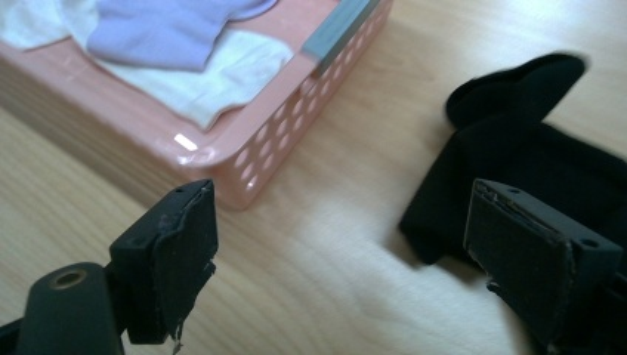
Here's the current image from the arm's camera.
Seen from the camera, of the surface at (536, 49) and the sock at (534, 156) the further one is the surface at (536, 49).
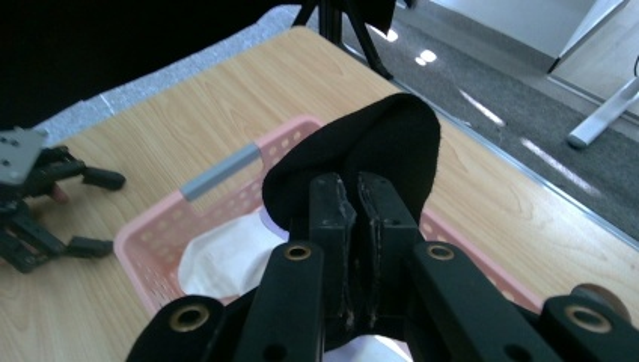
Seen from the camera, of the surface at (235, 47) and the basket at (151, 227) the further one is the surface at (235, 47).
